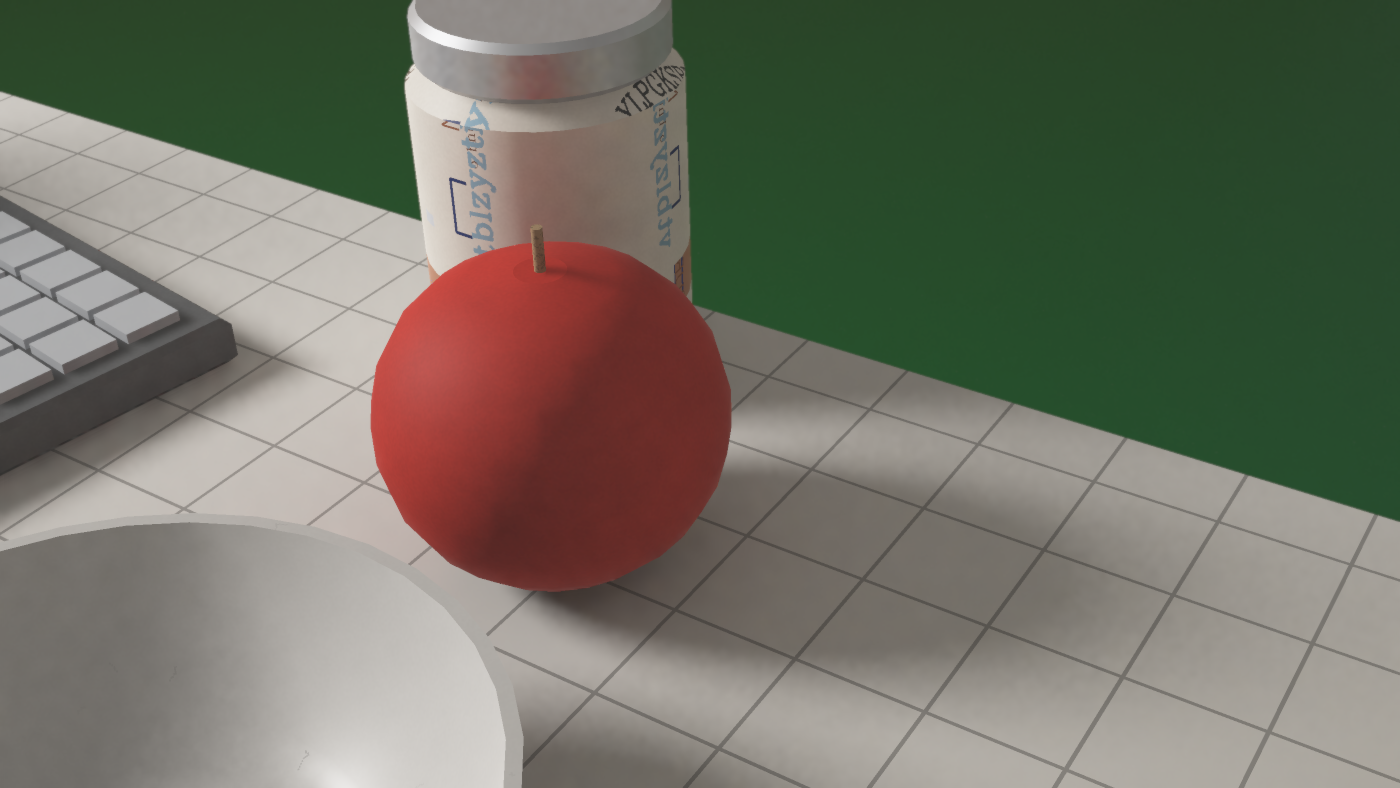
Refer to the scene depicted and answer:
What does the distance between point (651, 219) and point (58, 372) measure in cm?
15.9

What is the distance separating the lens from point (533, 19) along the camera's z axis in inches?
15.79

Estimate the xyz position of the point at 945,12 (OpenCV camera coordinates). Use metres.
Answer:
(0.472, -0.733, 3.231)

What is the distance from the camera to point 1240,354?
219.7cm

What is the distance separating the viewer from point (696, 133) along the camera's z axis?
2.802 metres

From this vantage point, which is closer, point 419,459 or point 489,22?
point 419,459

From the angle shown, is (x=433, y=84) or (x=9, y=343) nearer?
(x=433, y=84)

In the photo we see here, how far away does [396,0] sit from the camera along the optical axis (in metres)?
3.356

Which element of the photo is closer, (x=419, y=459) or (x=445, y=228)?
(x=419, y=459)

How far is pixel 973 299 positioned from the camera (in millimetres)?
2330

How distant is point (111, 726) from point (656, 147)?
0.183m

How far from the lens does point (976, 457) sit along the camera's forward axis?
1.374ft

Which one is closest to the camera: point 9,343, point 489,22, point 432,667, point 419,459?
point 432,667

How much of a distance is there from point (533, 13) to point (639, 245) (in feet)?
0.204

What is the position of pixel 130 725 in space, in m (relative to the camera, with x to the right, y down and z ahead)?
(-0.113, 0.066, 0.333)

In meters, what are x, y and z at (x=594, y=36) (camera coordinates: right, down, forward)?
(-0.025, -0.083, 0.391)

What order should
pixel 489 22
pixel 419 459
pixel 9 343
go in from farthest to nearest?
pixel 9 343
pixel 489 22
pixel 419 459

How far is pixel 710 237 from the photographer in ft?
8.197

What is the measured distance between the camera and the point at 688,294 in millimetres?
452

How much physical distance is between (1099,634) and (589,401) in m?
0.123

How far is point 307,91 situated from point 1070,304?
56.83 inches

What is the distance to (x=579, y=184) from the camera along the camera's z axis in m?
0.404

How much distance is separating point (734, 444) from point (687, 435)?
7.8cm
